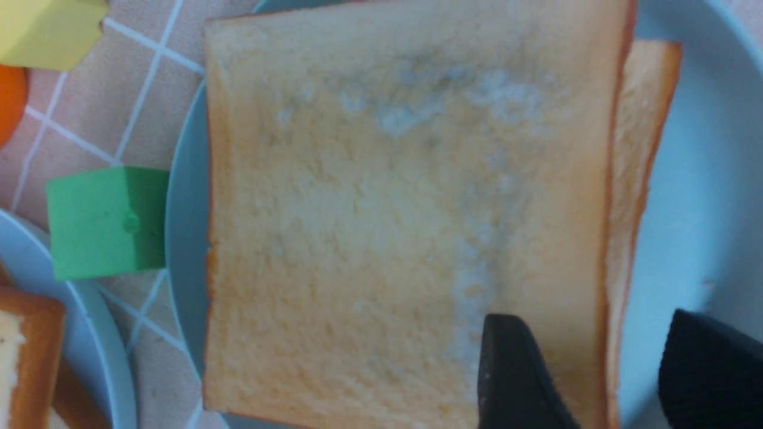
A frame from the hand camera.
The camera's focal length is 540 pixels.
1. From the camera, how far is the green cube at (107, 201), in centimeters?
17 centimeters or so.
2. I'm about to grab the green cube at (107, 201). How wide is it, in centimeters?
Roughly 4 centimeters.
